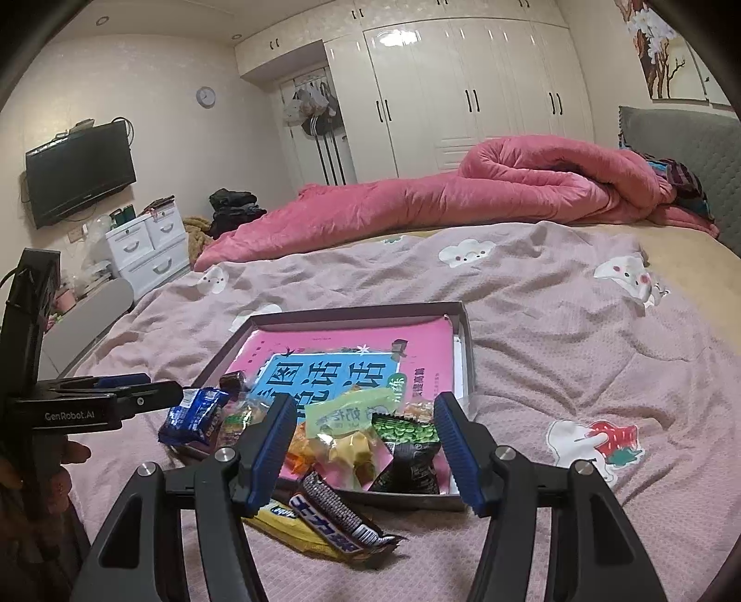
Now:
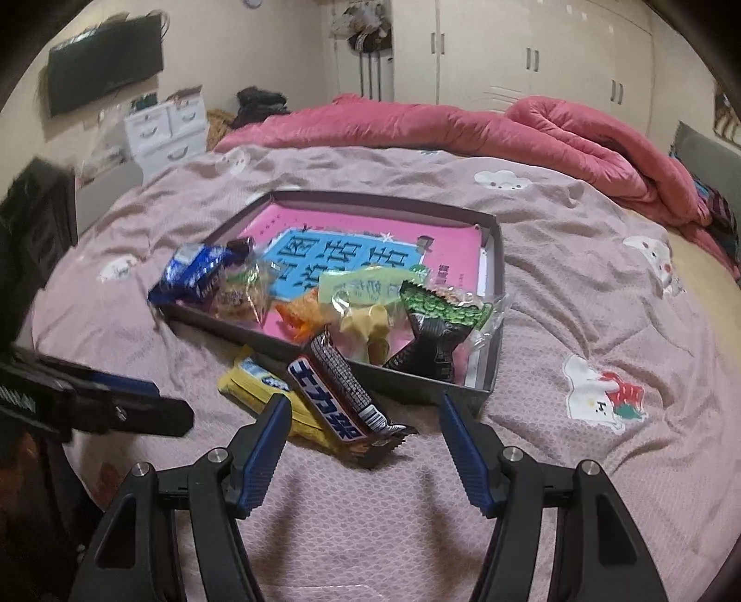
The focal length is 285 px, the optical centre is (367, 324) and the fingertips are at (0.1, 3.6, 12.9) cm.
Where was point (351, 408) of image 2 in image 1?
[345, 530]
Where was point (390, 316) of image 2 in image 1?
[371, 438]
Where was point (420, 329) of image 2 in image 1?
[392, 456]
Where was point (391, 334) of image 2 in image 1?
[375, 454]
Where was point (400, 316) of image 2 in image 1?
[380, 438]
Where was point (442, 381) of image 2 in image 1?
[422, 494]
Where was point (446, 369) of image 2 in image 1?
[425, 481]
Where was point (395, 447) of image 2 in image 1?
[393, 550]
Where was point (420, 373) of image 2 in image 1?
[401, 490]
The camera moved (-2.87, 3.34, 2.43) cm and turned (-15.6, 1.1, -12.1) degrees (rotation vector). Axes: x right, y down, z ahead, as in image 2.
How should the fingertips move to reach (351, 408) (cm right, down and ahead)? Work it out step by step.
Same point in image 1: (345, 530)
Lens distortion: too large to triangulate
Depth by eye ≈ 13.8 cm
Right of the camera = (x - centre x) * depth / focal length = (351 - 367) * 13.8 / 285 = -0.8 cm
Down from the camera = (y - centre y) * depth / focal length = (408 - 324) * 13.8 / 285 = 4.1 cm
Offset = (right, down, depth) - fingertips = (-0.8, 4.1, 13.8) - (0.1, 3.6, 12.9) = (-0.9, 0.5, 0.9) cm
Between the fingers? maybe
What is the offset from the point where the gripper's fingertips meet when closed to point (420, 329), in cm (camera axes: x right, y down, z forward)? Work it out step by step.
Same point in image 1: (392, 456)
Lens distortion: small
With the camera's turn undone = (392, 456) rotated by (15.6, -1.1, 12.1) degrees = (367, 372)
Shift in x = 367 - 420 = -53 px
Pixels from centre = 367 - 367 = 0 px
Depth = (focal length * move right - pixels from centre * move ahead) / shift = (285 * (-2.87) - 0 * 2.43) / (-53) = (-817.95 - 0) / (-53) = -817.95 / (-53) = 15.4 cm
Right of the camera = (x - centre x) * depth / focal length = (420 - 367) * 15.4 / 285 = 2.9 cm
Down from the camera = (y - centre y) * depth / focal length = (329 - 324) * 15.4 / 285 = 0.3 cm
Offset = (right, down, depth) - fingertips = (2.9, 0.3, 15.4) - (0.1, 3.6, 12.9) = (2.8, -3.3, 2.5) cm
Between the fingers? no
